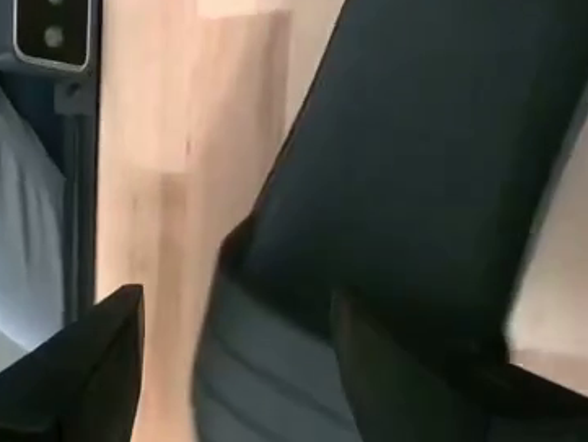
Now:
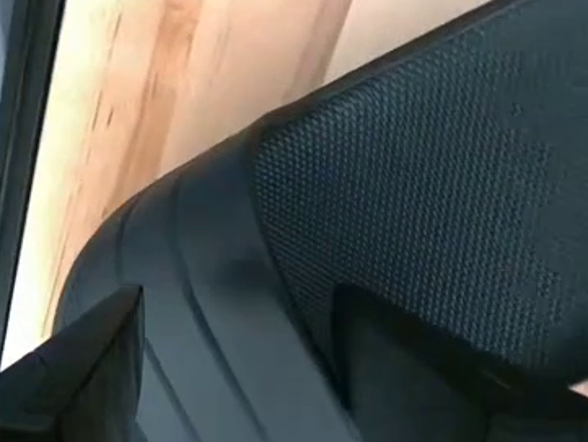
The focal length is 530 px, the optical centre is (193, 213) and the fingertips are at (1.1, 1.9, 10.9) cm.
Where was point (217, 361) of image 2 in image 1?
[236, 421]
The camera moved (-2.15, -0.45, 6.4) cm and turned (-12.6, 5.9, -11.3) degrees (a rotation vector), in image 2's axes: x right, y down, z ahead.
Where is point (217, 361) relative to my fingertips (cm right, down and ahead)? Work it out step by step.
In image 1: (236, 421)
Lens distortion: small
Without the rotation = (236, 421) rotated by (12.6, -5.9, 11.3) degrees = (152, 295)
Disparity in y = 295 - 361 = -66 px
Pixels from centre = 295 - 213 = 82 px
Depth = (focal length · move down - pixels from centre · move ahead) / disparity = (530 · (-0.45) - 82 · 6.4) / (-66) = (-238.5 - 524.8) / (-66) = -763.3 / (-66) = 11.6 cm
Right of the camera = (x - centre x) · depth / focal length = (217 - 193) · 11.6 / 530 = 0.5 cm
Down from the camera = (y - centre y) · depth / focal length = (361 - 213) · 11.6 / 530 = 3.2 cm
From the fingertips = (right, down, depth) - fingertips = (0.5, 3.2, 11.6) - (1.1, 1.9, 10.9) = (-0.6, 1.3, 0.7) cm
Would the fingertips close on that exact spot? maybe
